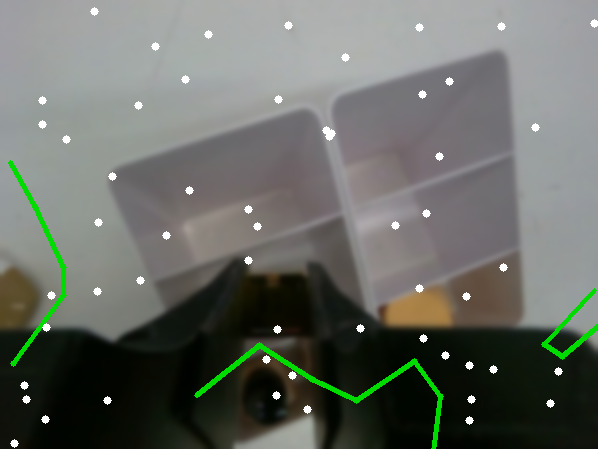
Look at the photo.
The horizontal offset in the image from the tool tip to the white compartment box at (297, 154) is 0.8 cm to the right.
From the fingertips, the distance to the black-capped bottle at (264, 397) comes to 6.9 cm.
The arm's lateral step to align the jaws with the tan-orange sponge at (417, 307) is 7.7 cm to the right.
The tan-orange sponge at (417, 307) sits 20.7 cm from the camera.
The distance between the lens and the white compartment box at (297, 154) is 19.8 cm.
